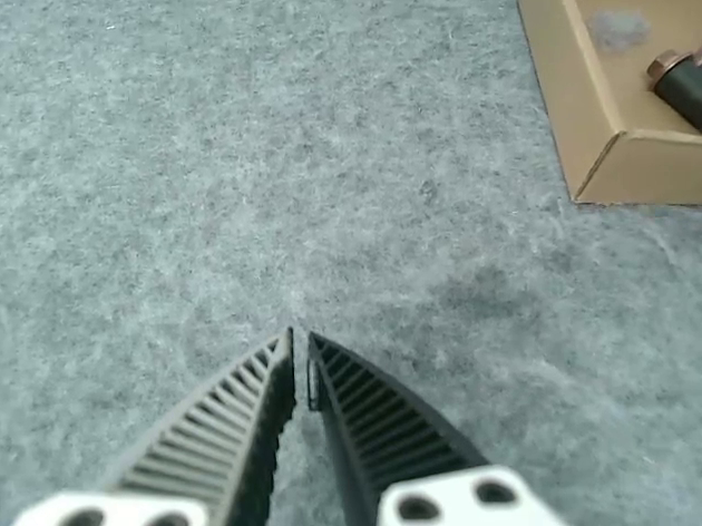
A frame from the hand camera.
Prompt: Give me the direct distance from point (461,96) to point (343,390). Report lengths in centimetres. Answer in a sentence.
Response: The direct distance between point (461,96) and point (343,390) works out to 17.7 centimetres.

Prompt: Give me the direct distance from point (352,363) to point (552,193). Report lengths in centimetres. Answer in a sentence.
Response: The direct distance between point (352,363) and point (552,193) works out to 13.6 centimetres.

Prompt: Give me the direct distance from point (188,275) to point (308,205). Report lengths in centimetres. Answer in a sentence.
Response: The direct distance between point (188,275) and point (308,205) works out to 5.6 centimetres.

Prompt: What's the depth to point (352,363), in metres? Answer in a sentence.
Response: From the viewpoint of this photo, point (352,363) is 0.117 metres away.

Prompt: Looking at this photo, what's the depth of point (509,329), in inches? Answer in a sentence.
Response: Along the camera's viewing axis, point (509,329) is 7.2 inches out.

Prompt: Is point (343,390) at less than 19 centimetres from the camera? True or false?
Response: true

